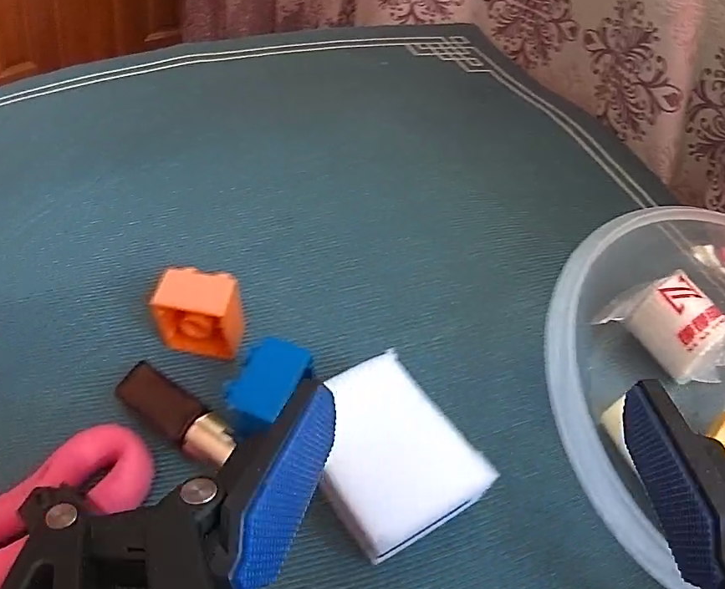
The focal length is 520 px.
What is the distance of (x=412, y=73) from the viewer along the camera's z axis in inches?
16.18

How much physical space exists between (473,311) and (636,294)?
0.076 m

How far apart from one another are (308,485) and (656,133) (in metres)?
0.340

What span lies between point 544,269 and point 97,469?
230 millimetres

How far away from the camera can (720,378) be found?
0.202m

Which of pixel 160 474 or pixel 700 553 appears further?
pixel 160 474

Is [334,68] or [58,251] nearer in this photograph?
[58,251]

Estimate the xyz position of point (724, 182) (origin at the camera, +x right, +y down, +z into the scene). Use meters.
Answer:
(0.230, -0.071, 0.265)

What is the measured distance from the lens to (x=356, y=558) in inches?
6.40

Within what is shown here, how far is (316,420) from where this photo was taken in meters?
0.109

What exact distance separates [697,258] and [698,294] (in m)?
0.066

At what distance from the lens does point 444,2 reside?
508mm

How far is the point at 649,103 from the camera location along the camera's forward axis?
30.5cm

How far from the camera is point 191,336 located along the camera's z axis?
20.8cm

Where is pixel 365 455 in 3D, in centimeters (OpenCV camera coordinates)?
(0.0, 5.2, 16.0)

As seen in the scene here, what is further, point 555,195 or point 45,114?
point 45,114

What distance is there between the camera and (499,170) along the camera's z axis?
31.7 cm
